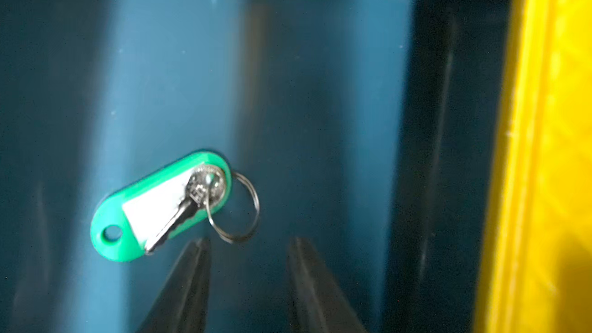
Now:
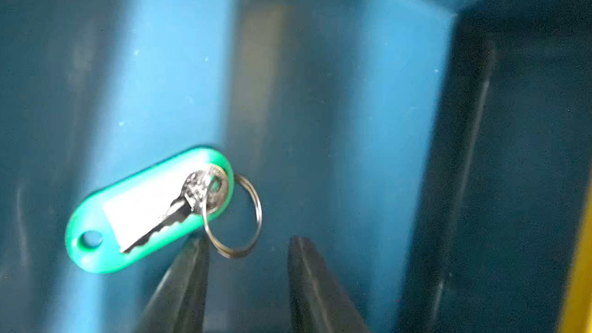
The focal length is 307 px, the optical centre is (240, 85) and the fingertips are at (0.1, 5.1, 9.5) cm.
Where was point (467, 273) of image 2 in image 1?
[447, 243]
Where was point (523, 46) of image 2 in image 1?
[476, 17]
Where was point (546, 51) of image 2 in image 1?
[494, 19]
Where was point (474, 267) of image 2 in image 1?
[452, 237]
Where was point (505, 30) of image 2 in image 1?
[460, 4]
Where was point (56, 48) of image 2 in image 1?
[57, 63]
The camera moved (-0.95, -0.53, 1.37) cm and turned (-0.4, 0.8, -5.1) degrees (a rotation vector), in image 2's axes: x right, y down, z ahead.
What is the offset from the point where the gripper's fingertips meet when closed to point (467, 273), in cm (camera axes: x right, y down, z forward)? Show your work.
In image 1: (447, 243)
Lens distortion: small
Corrected for the turn = (447, 243) rotated by (0.4, -0.8, 5.1) degrees = (426, 256)
Parallax in x = 426 − 467 = -41 px
Pixels from centre = 426 − 240 = 186 px
Depth = (focal length × move right − pixels from centre × move ahead) ÷ parallax = (307 × (-0.95) − 186 × 1.37) ÷ (-41) = (-291.65 − 254.82) ÷ (-41) = -546.47 ÷ (-41) = 13.3 cm
Right of the camera ≈ 9.9 cm
Down from the camera ≈ 7.6 cm
Offset = (right, down, depth) − fingertips = (9.9, 7.6, 13.3) − (0.1, 5.1, 9.5) = (9.8, 2.5, 3.8) cm
Between the fingers? no
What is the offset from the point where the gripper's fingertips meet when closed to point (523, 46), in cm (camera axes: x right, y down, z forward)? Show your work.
In image 1: (476, 17)
Lens distortion: small
Corrected for the turn = (476, 17) rotated by (0.4, -0.8, 5.1) degrees = (475, 36)
Parallax in x = 475 − 523 = -48 px
Pixels from centre = 475 − 240 = 235 px
Depth = (focal length × move right − pixels from centre × move ahead) ÷ parallax = (307 × (-0.95) − 235 × 1.37) ÷ (-48) = (-291.65 − 321.95) ÷ (-48) = -613.6 ÷ (-48) = 12.8 cm
Right of the camera ≈ 11.9 cm
Down from the camera ≈ -1.5 cm
Offset = (right, down, depth) − fingertips = (11.9, -1.5, 12.8) − (0.1, 5.1, 9.5) = (11.8, -6.6, 3.3) cm
Between the fingers? no
